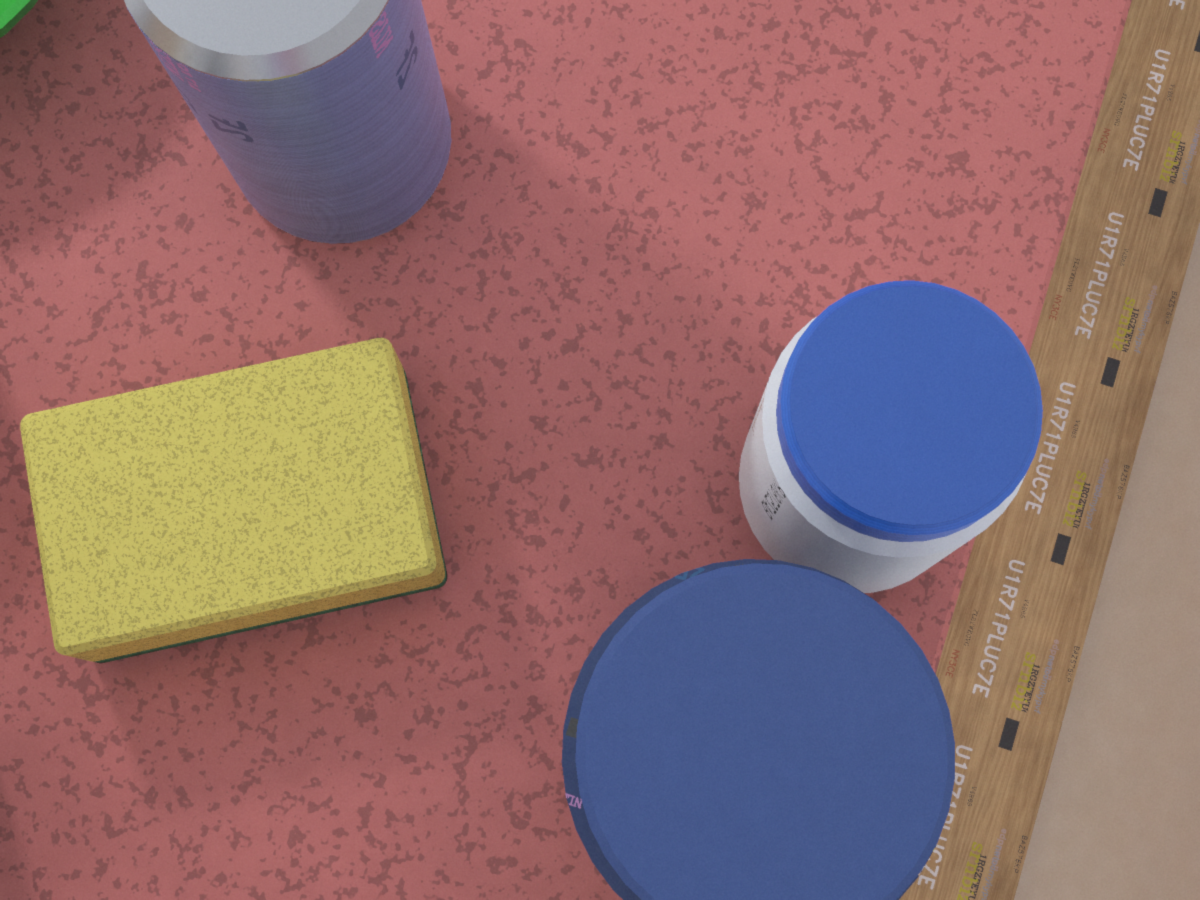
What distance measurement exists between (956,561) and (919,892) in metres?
0.899

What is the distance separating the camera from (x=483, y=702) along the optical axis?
455 mm

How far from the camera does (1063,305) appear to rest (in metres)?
1.384

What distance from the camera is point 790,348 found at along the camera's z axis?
15.37 inches

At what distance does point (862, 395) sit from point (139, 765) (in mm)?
228

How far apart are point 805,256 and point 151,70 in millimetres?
205

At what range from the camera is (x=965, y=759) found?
130.9 centimetres

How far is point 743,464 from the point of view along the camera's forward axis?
44.4 centimetres

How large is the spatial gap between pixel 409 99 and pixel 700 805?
19.6 cm

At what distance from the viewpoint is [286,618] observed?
17.77 inches

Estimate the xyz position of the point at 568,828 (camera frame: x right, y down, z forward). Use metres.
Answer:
(-0.009, 0.104, 0.448)

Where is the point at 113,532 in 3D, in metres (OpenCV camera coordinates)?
(-0.129, 0.022, 0.432)

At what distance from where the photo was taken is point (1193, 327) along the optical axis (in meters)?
1.307

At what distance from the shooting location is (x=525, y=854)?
44.6 cm

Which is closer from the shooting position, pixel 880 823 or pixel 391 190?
pixel 880 823

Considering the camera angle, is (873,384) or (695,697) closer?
(695,697)

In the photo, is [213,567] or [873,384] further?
[213,567]
